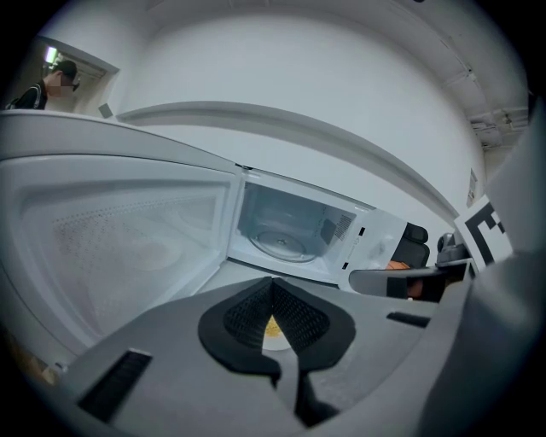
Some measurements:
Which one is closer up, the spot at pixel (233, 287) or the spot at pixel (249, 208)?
The spot at pixel (233, 287).
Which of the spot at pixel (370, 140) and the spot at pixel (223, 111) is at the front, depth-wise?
The spot at pixel (370, 140).
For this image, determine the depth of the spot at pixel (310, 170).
93.9 centimeters.
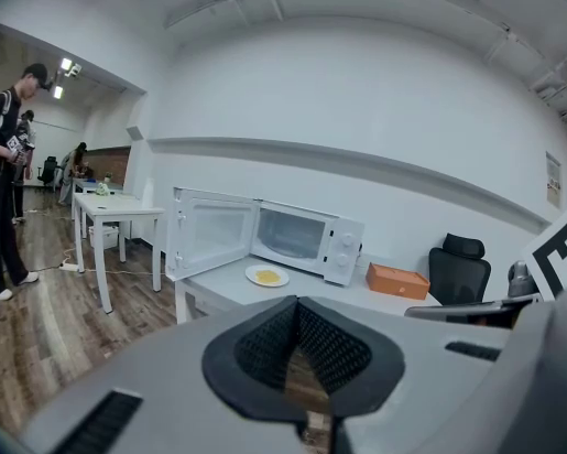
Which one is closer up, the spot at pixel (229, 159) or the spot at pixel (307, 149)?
The spot at pixel (307, 149).
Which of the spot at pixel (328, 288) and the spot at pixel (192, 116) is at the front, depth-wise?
The spot at pixel (328, 288).
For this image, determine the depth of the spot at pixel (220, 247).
56.1 centimeters.
